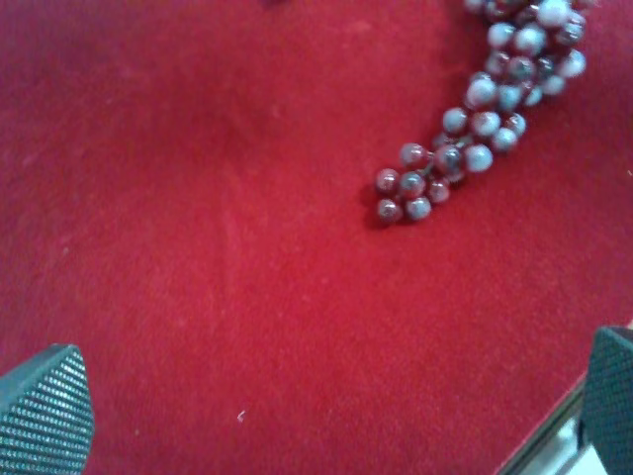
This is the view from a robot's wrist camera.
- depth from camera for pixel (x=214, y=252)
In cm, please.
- Looking through the camera, pixel (x=214, y=252) is about 41.6 cm away.
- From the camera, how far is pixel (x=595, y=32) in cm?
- Looking through the camera, pixel (x=595, y=32) is about 45.8 cm away.
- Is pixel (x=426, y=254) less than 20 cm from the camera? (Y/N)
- N
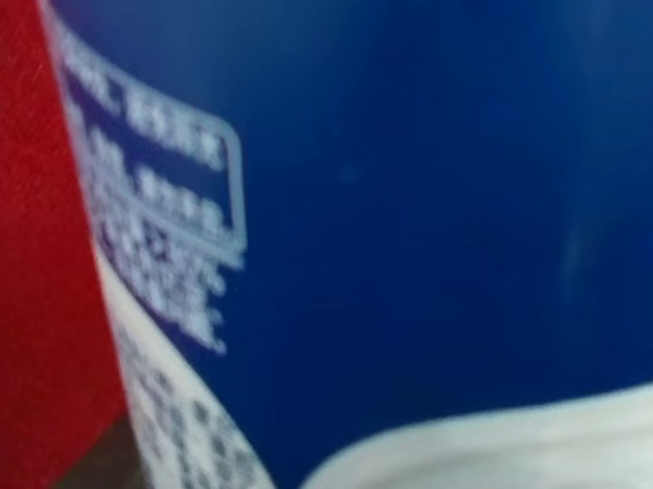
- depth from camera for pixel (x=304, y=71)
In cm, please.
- Looking through the camera, pixel (x=304, y=71) is about 5.3 cm away.
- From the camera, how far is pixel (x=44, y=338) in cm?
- Looking through the camera, pixel (x=44, y=338) is about 38.1 cm away.
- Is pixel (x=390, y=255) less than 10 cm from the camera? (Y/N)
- Y
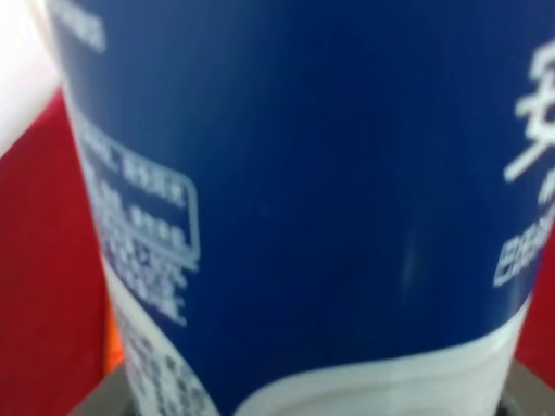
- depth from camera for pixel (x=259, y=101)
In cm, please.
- Looking through the camera, pixel (x=259, y=101) is about 5.2 cm away.
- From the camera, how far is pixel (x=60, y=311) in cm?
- Looking through the camera, pixel (x=60, y=311) is about 46.1 cm away.
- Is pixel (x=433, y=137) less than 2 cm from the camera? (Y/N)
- N
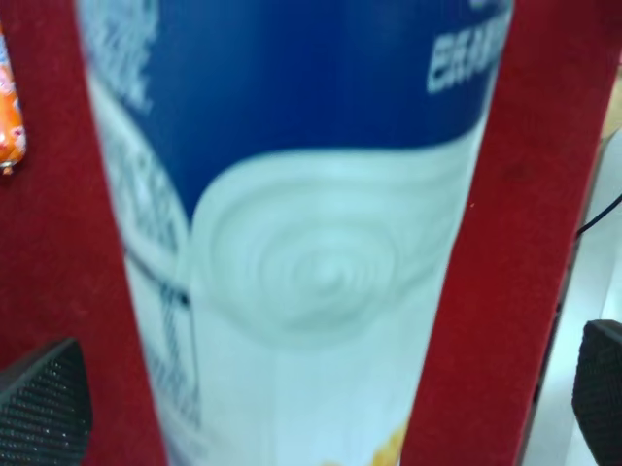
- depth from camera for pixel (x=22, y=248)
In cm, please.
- Looking through the camera, pixel (x=22, y=248) is about 37.6 cm away.
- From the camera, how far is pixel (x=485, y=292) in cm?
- Looking through the camera, pixel (x=485, y=292) is about 36.9 cm away.
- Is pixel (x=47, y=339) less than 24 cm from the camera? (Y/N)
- N
